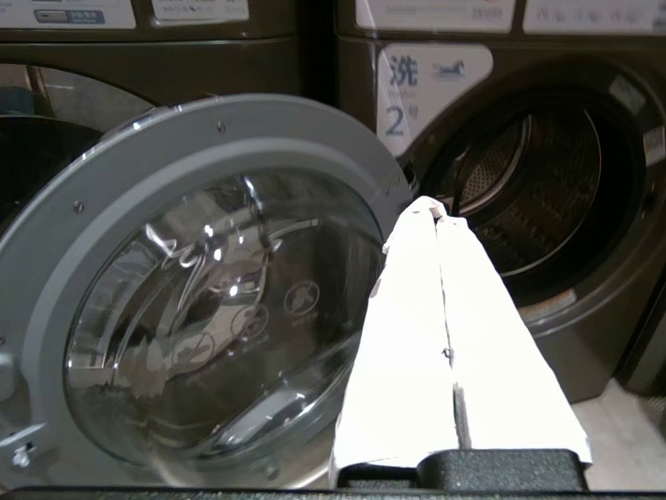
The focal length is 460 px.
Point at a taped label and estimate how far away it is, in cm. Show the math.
Position in the image: (428, 74)
Edge pixels: (389, 45), (446, 107)
Apparent size = √((446 - 389)² + (107 - 45)²) = 84 px
True size ≈ 11.1 cm
Depth = focal length · true size / apparent size = 460 · 11.1 / 84 = 60.8 cm
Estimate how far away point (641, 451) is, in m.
1.115
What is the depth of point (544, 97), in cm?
67.0
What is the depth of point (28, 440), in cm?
43.2
